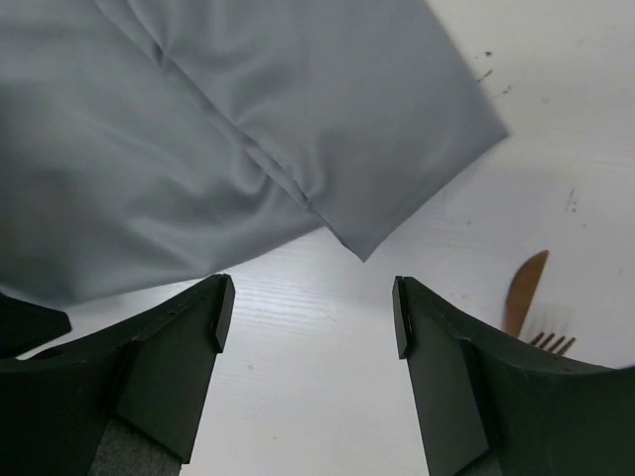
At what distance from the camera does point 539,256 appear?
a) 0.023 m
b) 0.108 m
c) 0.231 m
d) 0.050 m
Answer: c
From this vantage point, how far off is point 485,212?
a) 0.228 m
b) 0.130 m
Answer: a
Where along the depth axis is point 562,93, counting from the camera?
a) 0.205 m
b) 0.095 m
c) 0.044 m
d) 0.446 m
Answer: a
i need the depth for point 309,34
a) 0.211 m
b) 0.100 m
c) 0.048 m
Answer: a
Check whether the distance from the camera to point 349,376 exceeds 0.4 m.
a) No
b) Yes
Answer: a
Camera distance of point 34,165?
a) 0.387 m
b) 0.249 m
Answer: b
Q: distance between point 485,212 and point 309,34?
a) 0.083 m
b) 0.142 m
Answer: b
